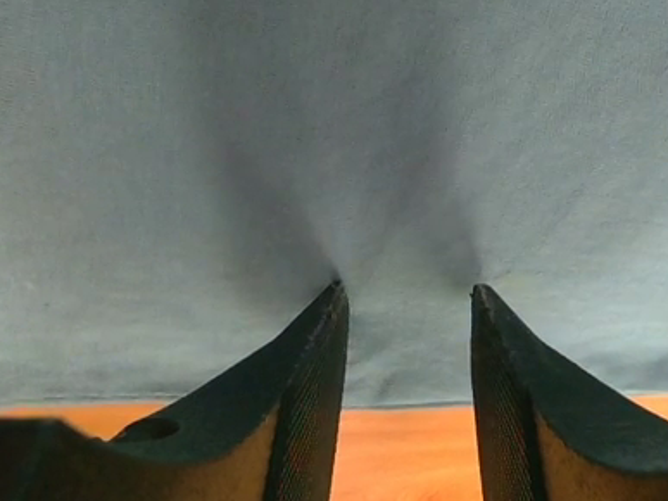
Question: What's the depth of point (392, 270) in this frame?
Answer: 5.8 inches

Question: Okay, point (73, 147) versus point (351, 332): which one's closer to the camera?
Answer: point (73, 147)

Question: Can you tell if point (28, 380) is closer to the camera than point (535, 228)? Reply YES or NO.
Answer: NO

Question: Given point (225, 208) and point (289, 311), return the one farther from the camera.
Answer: point (289, 311)

